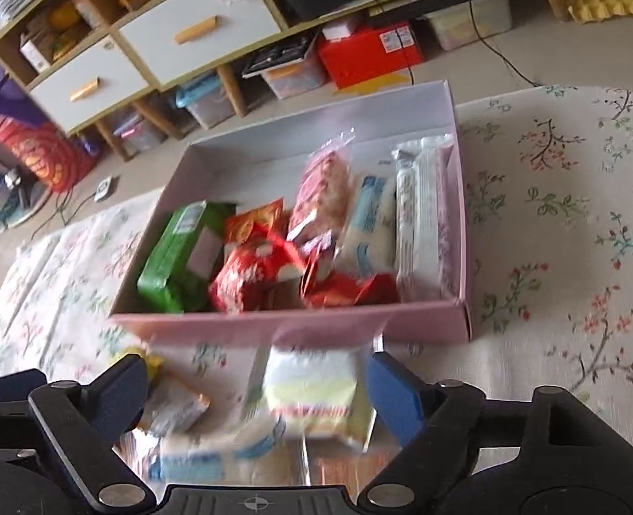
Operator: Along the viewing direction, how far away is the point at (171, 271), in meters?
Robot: 0.318 meters
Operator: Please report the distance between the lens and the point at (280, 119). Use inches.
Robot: 15.2 inches
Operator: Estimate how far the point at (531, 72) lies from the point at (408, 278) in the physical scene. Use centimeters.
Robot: 80.5 centimeters
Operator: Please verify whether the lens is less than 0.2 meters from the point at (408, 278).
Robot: no
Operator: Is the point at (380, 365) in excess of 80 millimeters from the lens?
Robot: yes
